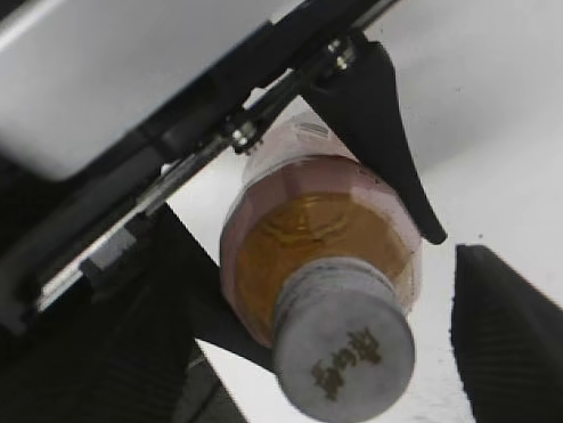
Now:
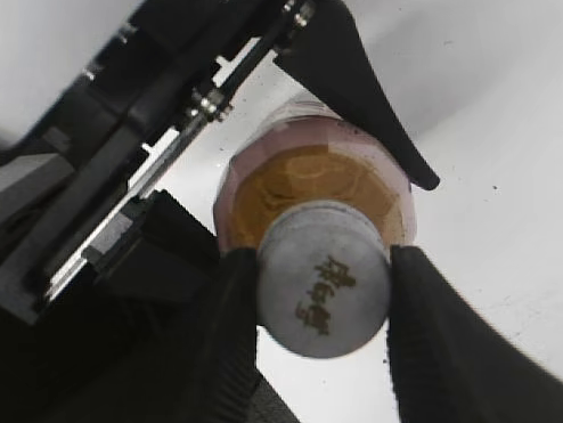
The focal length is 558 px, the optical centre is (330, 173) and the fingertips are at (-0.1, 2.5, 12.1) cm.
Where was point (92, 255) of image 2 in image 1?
[90, 270]
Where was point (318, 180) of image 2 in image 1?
[336, 228]
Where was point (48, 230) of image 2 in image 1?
[48, 240]
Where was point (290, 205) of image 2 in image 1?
[307, 253]
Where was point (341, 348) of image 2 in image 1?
[340, 417]
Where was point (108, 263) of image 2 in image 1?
[106, 282]
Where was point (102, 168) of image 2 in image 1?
[117, 184]
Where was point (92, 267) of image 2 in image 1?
[88, 282]
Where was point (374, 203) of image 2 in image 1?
[390, 259]
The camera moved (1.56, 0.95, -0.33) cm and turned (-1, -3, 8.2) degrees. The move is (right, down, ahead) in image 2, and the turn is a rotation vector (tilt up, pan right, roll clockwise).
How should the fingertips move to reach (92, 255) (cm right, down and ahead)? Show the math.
Match in image 1: (90, 270)
Lens distortion: small
With the camera's turn undone = (90, 270) rotated by (1, 3, -8.2) degrees = (140, 289)
Parallax in x = 140 − 92 = 48 px
Pixels from centre = 140 − 330 = -190 px
Depth = (focal length × move right − pixels from centre × move ahead) / parallax = (558 × 1.56 − (-190) × (-0.33)) / 48 = (870.48 − 62.7) / 48 = 807.78 / 48 = 16.8 cm
Right of the camera = (x − centre x) × depth / focal length = (92 − 330) × 16.8 / 558 = -7.2 cm
Down from the camera = (y − centre y) × depth / focal length = (255 − 173) × 16.8 / 558 = 2.5 cm
Offset = (right, down, depth) − fingertips = (-7.2, 2.5, 16.8) − (-0.1, 2.5, 12.1) = (-7.1, 0.0, 4.7) cm
Would closing now pinch that exact spot? no
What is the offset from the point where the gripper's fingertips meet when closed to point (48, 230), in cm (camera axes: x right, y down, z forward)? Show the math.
Match in image 1: (48, 240)
Lens distortion: small
With the camera's turn undone = (48, 240) rotated by (1, 3, -8.2) degrees = (96, 265)
Parallax in x = 96 − 48 = 48 px
Pixels from centre = 96 − 330 = -234 px
Depth = (focal length × move right − pixels from centre × move ahead) / parallax = (558 × 1.56 − (-234) × (-0.33)) / 48 = (870.48 − 77.22) / 48 = 793.26 / 48 = 16.5 cm
Right of the camera = (x − centre x) × depth / focal length = (48 − 330) × 16.5 / 558 = -8.3 cm
Down from the camera = (y − centre y) × depth / focal length = (230 − 173) × 16.5 / 558 = 1.7 cm
Offset = (right, down, depth) − fingertips = (-8.3, 1.7, 16.5) − (-0.1, 2.5, 12.1) = (-8.2, -0.8, 4.4) cm
Would closing now pinch that exact spot? no
